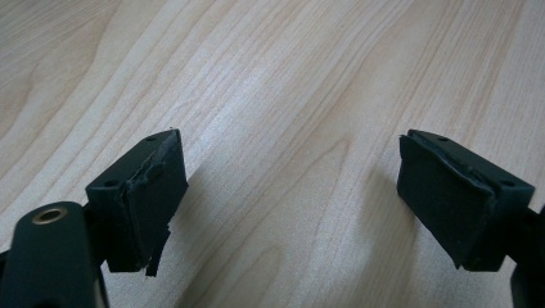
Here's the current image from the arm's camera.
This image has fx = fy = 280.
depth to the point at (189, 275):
9 cm
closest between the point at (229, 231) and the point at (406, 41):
the point at (229, 231)
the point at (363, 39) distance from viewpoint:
13 cm
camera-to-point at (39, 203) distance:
10 cm
